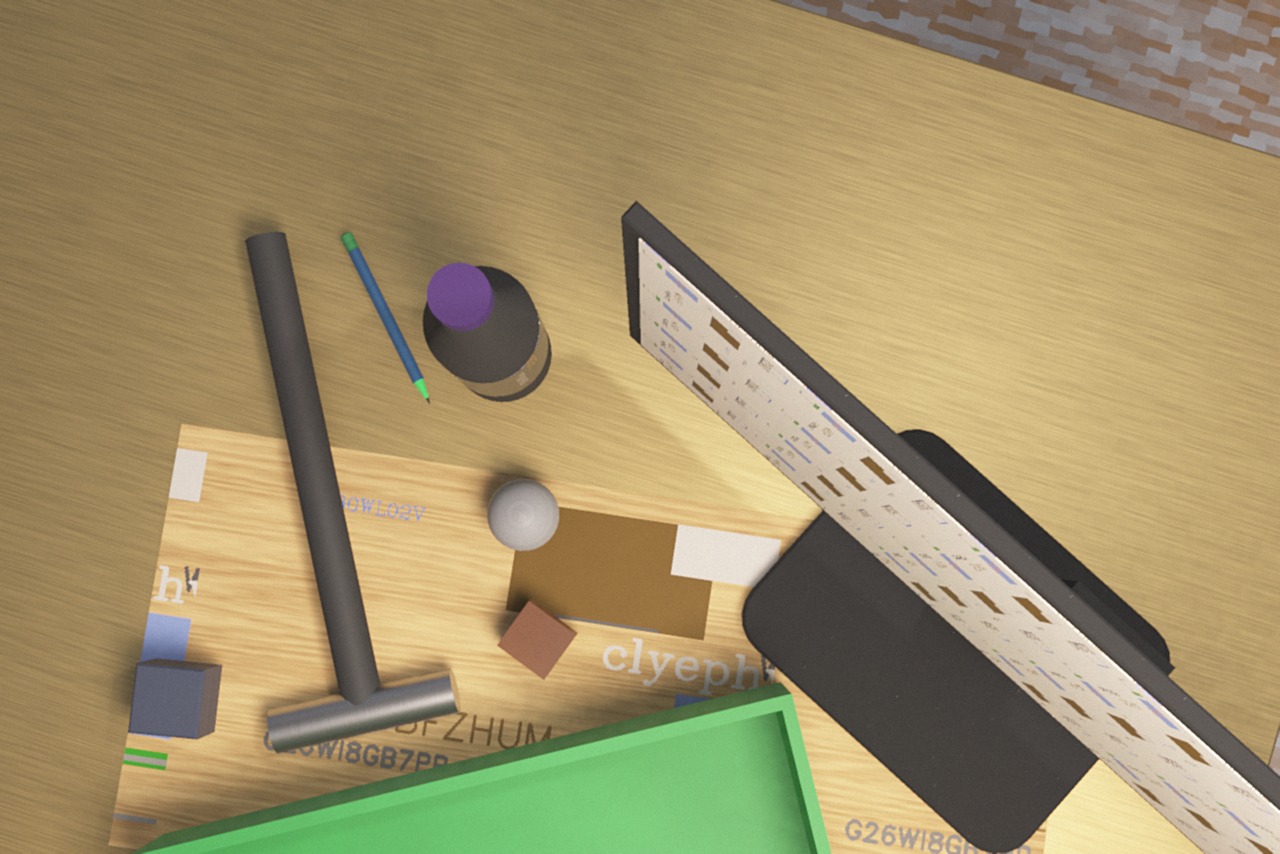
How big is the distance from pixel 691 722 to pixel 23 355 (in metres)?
0.47

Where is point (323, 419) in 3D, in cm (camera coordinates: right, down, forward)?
(-19.0, -0.4, 95.4)

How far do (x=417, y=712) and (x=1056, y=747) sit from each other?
379 millimetres

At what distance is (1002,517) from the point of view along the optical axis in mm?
954

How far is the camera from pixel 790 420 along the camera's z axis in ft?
2.16

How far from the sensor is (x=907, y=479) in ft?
1.83

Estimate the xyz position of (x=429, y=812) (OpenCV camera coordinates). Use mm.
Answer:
(-126, 230, 949)

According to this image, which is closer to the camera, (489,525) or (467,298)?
(467,298)

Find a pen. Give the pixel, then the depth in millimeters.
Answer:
(384, 313), 967 millimeters

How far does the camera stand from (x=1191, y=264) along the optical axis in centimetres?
97.5

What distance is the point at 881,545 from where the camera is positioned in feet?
2.59

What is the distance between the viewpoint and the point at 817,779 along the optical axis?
95.3cm

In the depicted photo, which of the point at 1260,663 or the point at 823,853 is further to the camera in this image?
the point at 1260,663

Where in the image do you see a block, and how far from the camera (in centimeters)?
(537, 639), 93.1 centimeters

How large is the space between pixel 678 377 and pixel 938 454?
19.3 centimetres

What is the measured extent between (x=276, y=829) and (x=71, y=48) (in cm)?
49.5

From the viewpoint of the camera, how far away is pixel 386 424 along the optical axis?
970 mm

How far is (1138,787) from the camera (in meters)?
0.82
